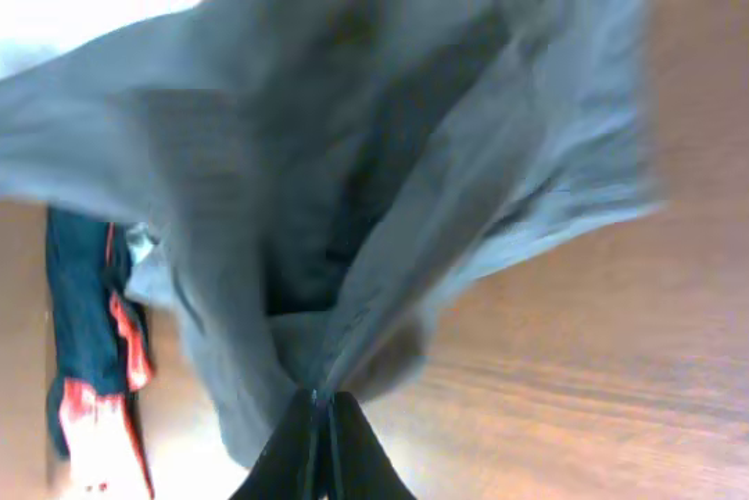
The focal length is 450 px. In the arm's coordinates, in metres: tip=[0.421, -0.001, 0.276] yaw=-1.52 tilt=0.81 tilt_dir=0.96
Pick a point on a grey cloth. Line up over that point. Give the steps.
Grey cloth: pixel (355, 150)
Where the gripper would land: (583, 309)
Error right in the image: about -0.143 m
Error up in the image: about 0.120 m
Image right, in the arm's axes = (cos(yaw), sin(yaw)) = (cos(-1.52), sin(-1.52)) = (0.051, -0.999)
Image up, in the arm's axes = (-sin(yaw), cos(yaw)) = (0.999, 0.051)
Move = error right * image right + error up * image up = -0.143 * (0.051, -0.999) + 0.120 * (0.999, 0.051) = (0.113, 0.149) m
New position = tip + move = (0.421, -0.001) + (0.113, 0.149) = (0.534, 0.148) m
Length of the move = sqrt(0.113^2 + 0.149^2) = 0.187 m
Lined up before moving (within 0.02 m)? 0.187 >= 0.02, so no
